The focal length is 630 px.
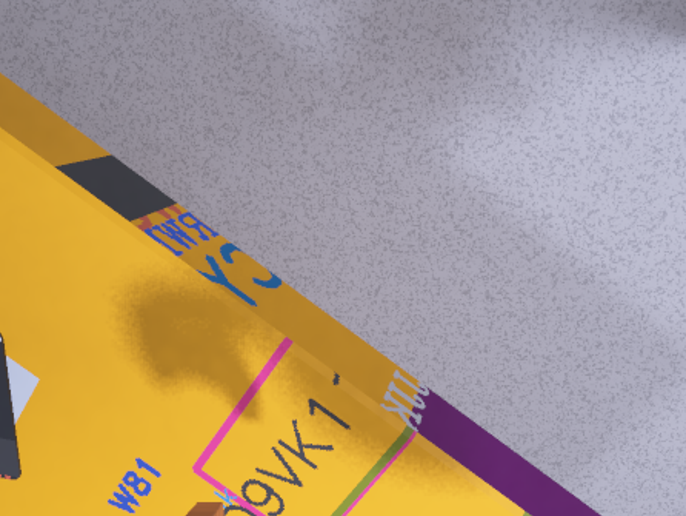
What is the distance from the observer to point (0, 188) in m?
0.190

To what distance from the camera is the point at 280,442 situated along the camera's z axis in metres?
0.190

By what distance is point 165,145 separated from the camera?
1206 millimetres

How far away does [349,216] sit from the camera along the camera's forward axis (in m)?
1.147

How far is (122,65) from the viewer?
1.185 metres

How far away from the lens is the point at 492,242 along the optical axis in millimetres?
1088

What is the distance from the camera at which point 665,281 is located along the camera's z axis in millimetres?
1023
